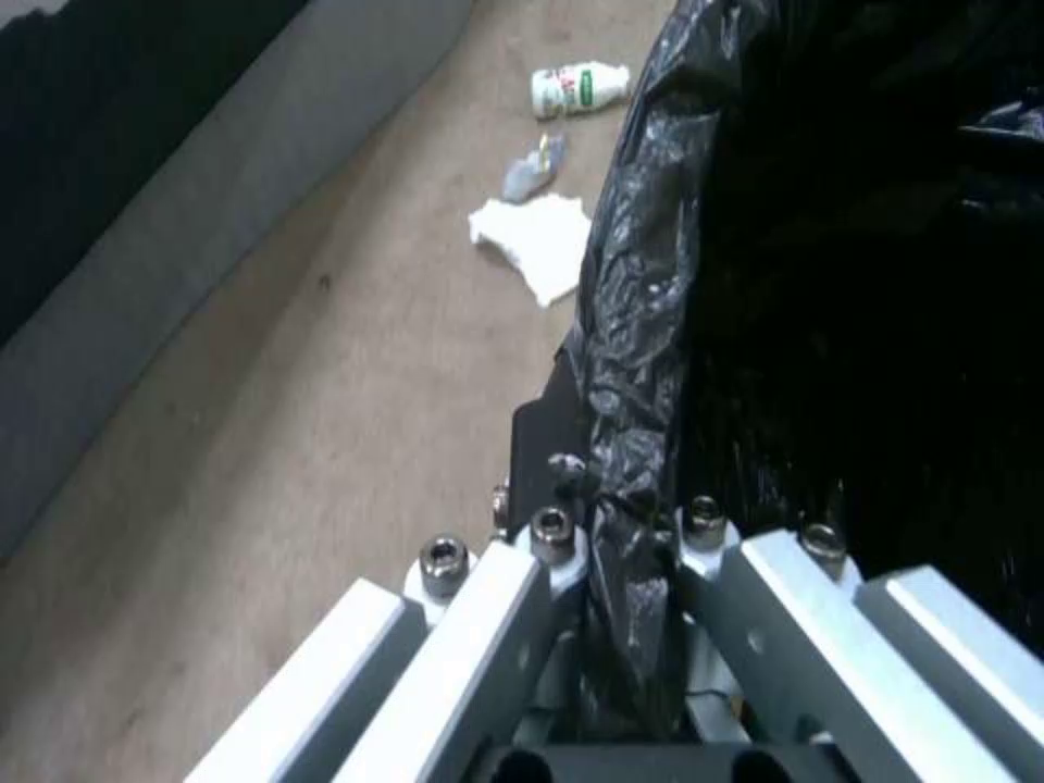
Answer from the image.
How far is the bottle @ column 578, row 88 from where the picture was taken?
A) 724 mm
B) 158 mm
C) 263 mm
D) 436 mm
A
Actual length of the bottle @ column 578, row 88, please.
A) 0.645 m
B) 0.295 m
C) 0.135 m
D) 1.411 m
C
